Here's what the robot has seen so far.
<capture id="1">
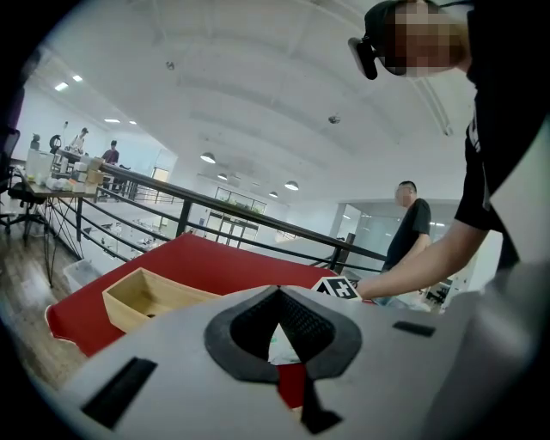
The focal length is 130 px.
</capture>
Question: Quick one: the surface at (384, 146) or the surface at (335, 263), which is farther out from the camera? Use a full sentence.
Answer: Measured from the camera, the farther of the surface at (335, 263) and the surface at (384, 146) is the surface at (384, 146).

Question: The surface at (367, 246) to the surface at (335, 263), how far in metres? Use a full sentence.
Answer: Between the surface at (367, 246) and the surface at (335, 263), the distance is 4.18 m.

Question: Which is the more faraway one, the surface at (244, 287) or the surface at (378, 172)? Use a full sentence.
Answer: Checking the surface at (244, 287) against the surface at (378, 172), the farther from the camera turns out to be the surface at (378, 172).

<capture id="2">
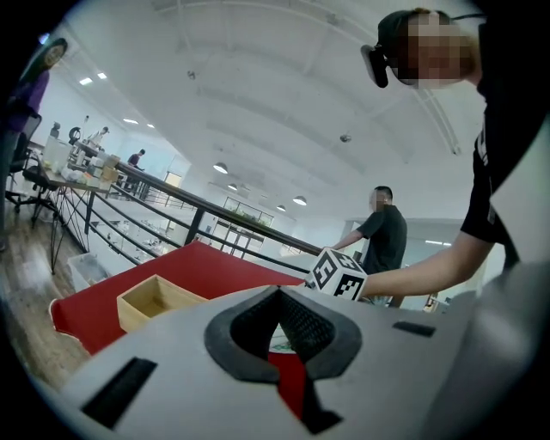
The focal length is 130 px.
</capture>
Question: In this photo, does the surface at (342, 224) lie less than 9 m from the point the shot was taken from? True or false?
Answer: True

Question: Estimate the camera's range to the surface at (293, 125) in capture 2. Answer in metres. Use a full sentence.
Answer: The surface at (293, 125) in capture 2 lies at roughly 2.96 m from the camera.

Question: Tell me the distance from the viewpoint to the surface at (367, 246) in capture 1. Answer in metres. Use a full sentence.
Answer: The distance between the lens and the surface at (367, 246) in capture 1 is 4.28 m.

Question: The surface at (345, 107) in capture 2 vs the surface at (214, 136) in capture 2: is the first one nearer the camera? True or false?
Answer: True

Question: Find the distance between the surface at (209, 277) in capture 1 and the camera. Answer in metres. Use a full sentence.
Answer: Measured from the camera, the surface at (209, 277) in capture 1 is 0.44 m away.

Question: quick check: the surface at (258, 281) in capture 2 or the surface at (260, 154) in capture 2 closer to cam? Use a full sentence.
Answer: Out of the surface at (258, 281) in capture 2 and the surface at (260, 154) in capture 2, closest to the camera is the surface at (258, 281) in capture 2.

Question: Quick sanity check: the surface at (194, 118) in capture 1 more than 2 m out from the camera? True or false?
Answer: True

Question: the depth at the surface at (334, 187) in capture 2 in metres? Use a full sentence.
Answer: The distance from the camera to the surface at (334, 187) in capture 2 is 4.90 m.

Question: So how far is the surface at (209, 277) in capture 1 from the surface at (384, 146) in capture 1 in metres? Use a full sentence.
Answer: Between the surface at (209, 277) in capture 1 and the surface at (384, 146) in capture 1, the distance is 4.31 m.

